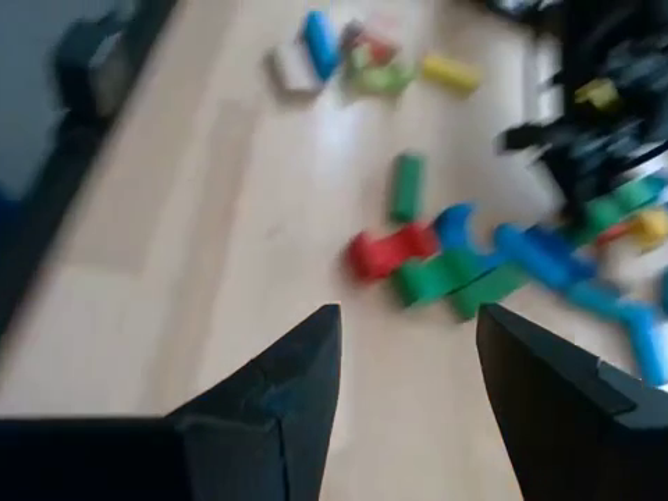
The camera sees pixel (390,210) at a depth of 38.2 cm.
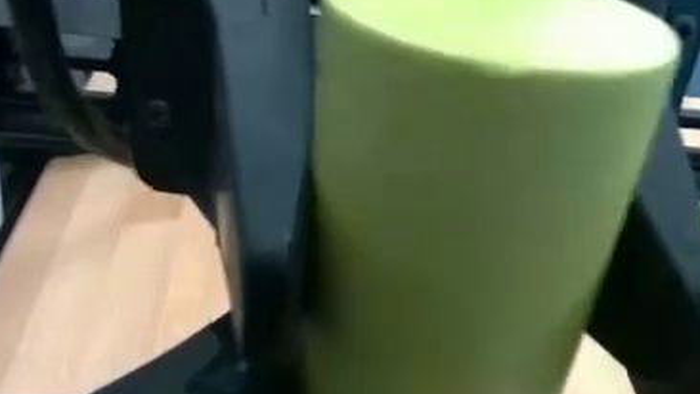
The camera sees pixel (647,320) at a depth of 7.9 cm.
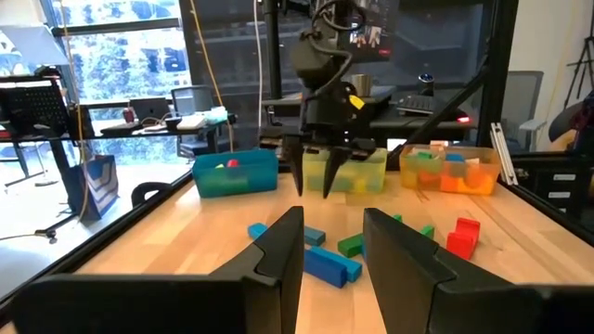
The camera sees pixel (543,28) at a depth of 261.6 cm.
